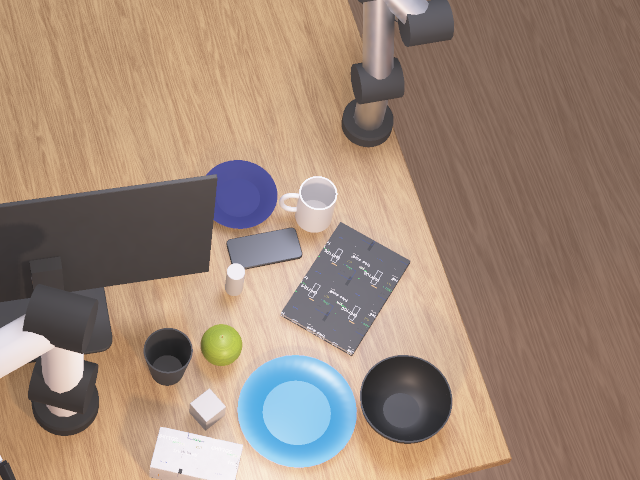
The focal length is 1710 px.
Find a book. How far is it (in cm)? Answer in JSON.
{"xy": [345, 288], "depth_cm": 337.1}
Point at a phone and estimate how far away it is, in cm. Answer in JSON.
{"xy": [265, 248], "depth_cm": 339.8}
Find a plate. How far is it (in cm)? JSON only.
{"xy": [243, 194], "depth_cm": 345.2}
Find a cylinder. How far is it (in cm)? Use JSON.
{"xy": [234, 279], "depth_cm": 328.6}
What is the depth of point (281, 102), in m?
3.56
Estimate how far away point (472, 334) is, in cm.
428.8
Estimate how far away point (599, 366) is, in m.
4.28
